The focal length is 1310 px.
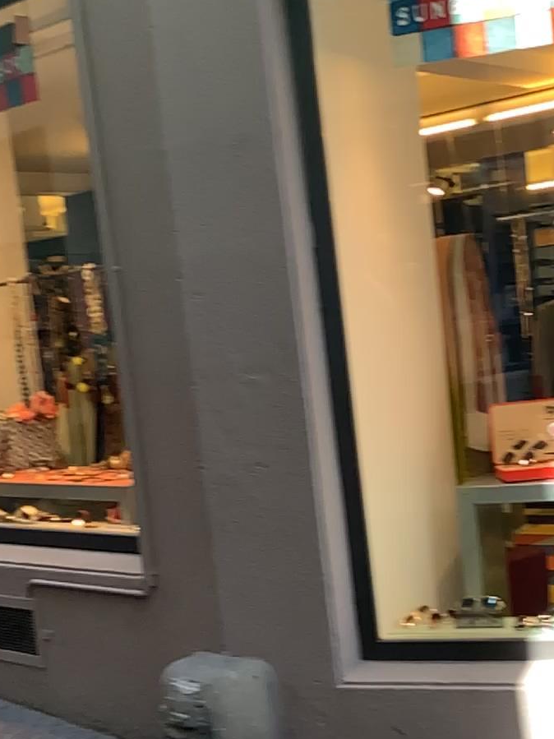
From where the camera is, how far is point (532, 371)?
15.7 ft

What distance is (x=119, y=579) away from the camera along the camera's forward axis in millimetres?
4533

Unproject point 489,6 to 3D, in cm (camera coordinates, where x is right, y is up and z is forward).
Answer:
(61, 104, 376)

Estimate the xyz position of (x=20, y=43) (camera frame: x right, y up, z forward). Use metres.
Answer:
(-0.93, 1.19, 4.94)

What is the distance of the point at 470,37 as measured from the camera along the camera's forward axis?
380 centimetres

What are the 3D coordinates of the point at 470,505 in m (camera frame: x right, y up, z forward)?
(0.69, -0.49, 4.66)

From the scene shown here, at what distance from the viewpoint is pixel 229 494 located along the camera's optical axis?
13.4ft

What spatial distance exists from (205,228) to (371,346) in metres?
0.70

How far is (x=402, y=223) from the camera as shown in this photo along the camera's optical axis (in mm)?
4548

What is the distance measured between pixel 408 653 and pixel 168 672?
2.43ft

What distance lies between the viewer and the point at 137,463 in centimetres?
439

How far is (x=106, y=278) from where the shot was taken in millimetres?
4437

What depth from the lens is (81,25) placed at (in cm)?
429

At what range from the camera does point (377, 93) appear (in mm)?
4486
